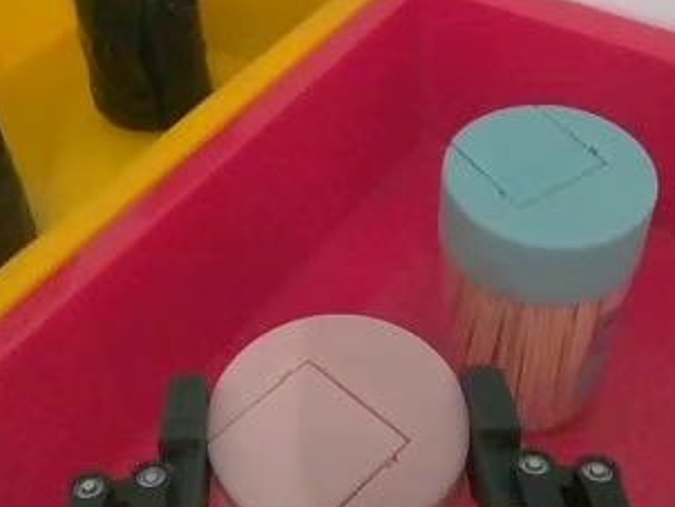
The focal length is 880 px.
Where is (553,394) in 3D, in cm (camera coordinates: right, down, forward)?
(5.6, 3.7, 23.4)

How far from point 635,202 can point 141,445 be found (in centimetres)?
14.6

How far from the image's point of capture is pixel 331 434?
15.6cm

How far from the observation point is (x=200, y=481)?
0.147 meters

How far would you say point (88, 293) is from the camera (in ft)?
0.680

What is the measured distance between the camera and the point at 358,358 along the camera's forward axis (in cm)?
16.4

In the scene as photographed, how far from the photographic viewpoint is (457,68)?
0.301m

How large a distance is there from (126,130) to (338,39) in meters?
0.111

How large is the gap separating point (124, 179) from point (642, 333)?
159mm

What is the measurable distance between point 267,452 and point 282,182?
0.121m

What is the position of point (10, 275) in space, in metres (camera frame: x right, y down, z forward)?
(-0.078, 0.005, 0.205)

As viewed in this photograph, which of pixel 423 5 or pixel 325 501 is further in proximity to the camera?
pixel 423 5

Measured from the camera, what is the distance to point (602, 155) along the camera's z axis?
206mm

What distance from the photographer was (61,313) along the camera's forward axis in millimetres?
203

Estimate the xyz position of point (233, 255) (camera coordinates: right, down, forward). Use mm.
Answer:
(-30, 1, 254)

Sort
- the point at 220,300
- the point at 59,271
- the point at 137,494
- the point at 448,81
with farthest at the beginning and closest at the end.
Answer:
1. the point at 448,81
2. the point at 220,300
3. the point at 59,271
4. the point at 137,494

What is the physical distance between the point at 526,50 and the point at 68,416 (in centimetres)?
17.8

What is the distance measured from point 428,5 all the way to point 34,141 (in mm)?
162

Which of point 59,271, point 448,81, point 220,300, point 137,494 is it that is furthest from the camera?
point 448,81

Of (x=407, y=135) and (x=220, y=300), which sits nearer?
(x=220, y=300)

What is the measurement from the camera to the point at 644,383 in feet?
0.847

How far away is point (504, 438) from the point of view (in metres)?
0.154

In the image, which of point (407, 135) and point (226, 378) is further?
point (407, 135)
